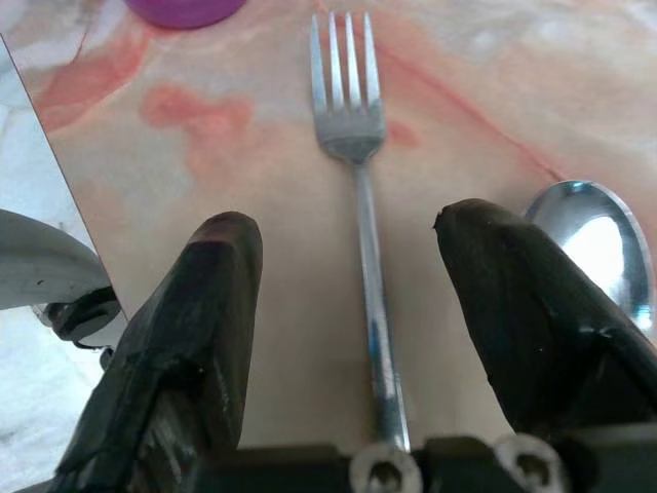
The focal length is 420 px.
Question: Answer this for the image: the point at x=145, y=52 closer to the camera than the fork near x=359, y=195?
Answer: No.

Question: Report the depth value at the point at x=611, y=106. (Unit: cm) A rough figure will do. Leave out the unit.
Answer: 14

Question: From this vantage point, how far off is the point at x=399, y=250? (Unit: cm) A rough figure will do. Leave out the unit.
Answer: 12

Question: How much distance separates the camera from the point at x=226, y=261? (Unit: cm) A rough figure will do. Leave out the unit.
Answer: 7

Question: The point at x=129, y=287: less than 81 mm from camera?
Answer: No.

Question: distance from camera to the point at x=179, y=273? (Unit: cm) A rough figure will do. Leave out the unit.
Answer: 7

